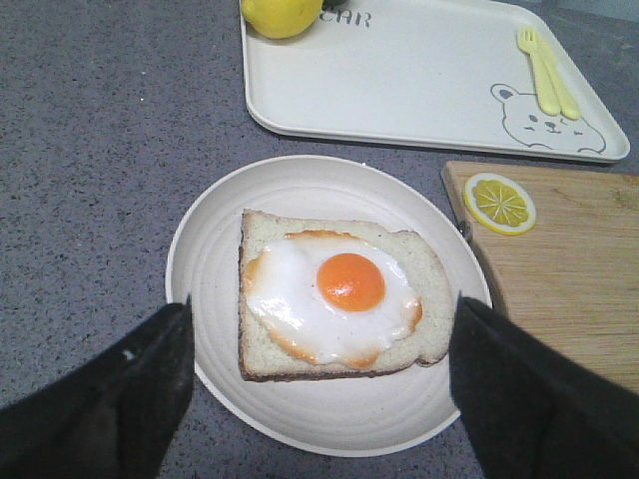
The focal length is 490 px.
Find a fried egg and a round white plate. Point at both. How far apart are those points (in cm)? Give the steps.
Fried egg: at (333, 298), depth: about 28.5 cm
Round white plate: at (353, 418), depth: about 26.8 cm
Gap across the image: about 6.3 cm
Depth gap = 28.5 - 26.8 = 1.7 cm
Distance = sqrt(gap across the image^2 + depth gap^2) = sqrt(6.3^2 + 1.7^2) = 6.5 cm
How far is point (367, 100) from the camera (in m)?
0.451
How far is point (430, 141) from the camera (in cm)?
42.0
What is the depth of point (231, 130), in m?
0.385
